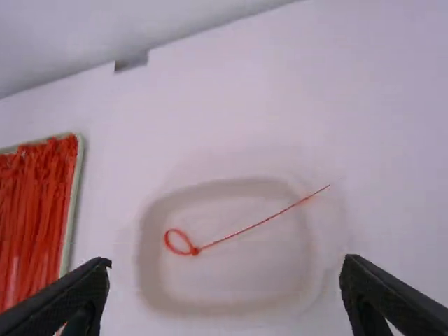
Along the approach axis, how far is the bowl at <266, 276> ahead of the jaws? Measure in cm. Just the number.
13.6
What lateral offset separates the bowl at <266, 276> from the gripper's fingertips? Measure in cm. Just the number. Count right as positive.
+4.1
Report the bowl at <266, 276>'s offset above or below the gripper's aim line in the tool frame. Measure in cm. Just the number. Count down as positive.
+14.7
